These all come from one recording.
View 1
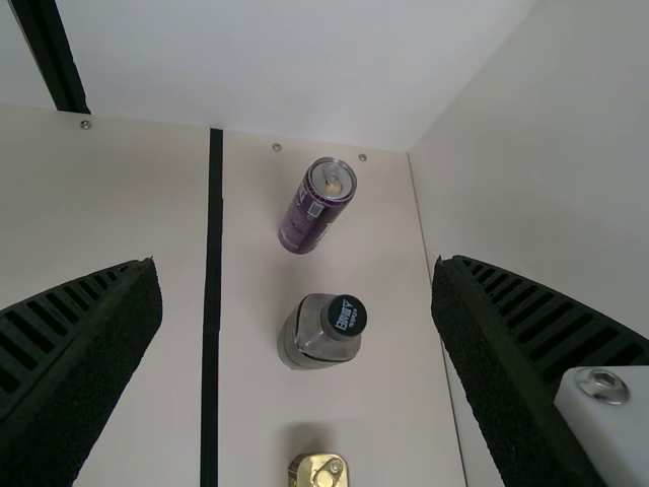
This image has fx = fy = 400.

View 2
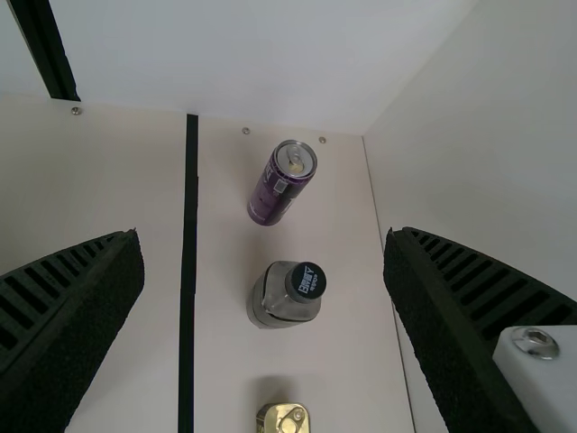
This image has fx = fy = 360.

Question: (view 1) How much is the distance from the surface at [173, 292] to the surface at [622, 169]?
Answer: 18.7 in

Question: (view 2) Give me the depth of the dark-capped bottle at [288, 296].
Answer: 14.4 in

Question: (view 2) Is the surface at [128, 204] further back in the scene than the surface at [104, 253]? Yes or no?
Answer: yes

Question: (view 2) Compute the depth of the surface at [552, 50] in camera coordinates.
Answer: 13.7 in

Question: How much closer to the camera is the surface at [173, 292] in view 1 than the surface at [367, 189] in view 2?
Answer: 6.3 in

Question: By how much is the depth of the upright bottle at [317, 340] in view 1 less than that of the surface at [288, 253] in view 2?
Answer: 6.6 in

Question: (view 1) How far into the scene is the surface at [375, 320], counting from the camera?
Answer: 21.4 in

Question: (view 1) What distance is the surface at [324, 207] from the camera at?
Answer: 16.7 in

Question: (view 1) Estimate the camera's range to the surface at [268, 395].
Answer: 18.3 in

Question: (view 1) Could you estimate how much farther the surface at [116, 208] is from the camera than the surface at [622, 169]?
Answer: 5.9 in

